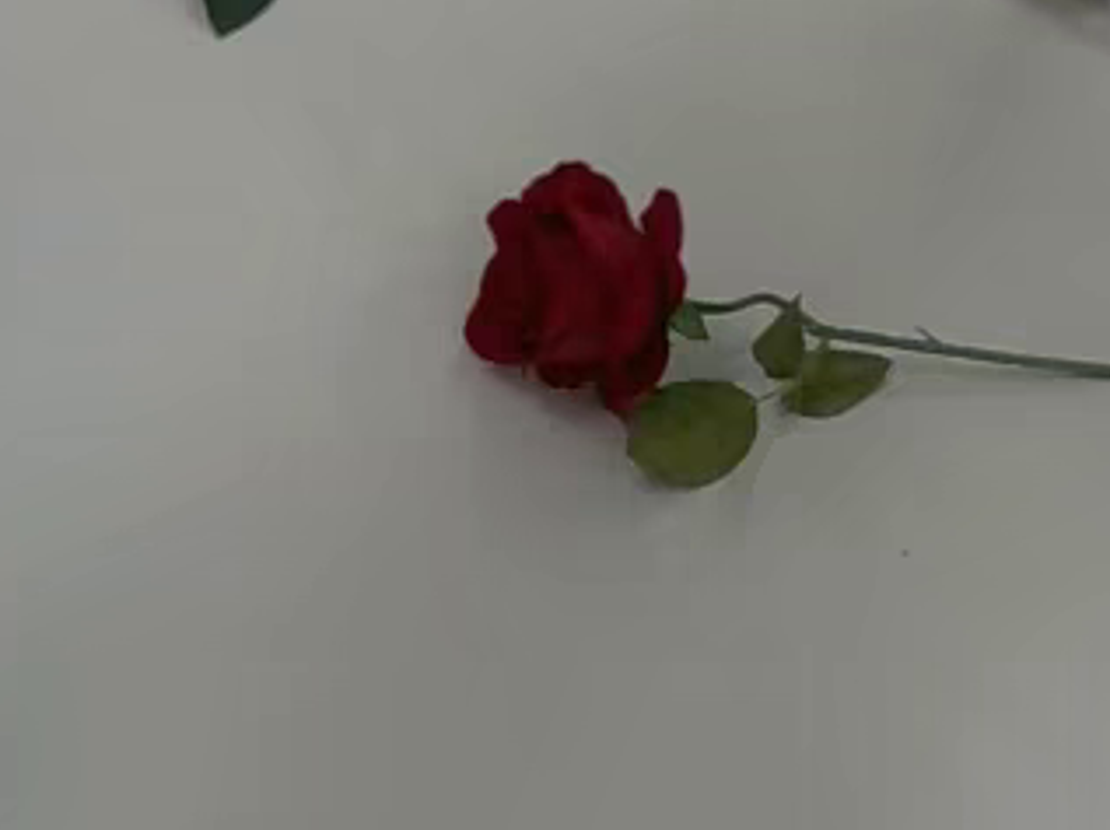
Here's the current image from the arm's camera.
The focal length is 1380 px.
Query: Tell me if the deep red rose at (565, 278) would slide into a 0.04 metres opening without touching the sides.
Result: No.
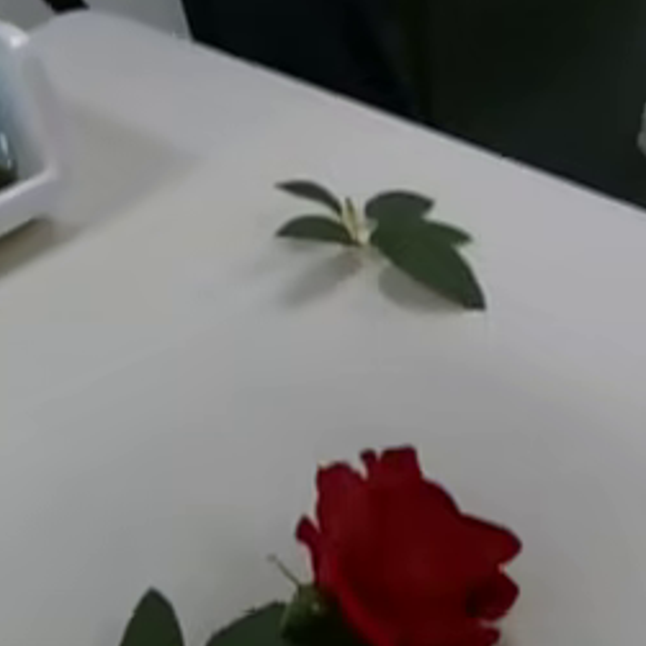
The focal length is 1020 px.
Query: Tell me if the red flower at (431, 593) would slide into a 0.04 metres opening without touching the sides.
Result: No.
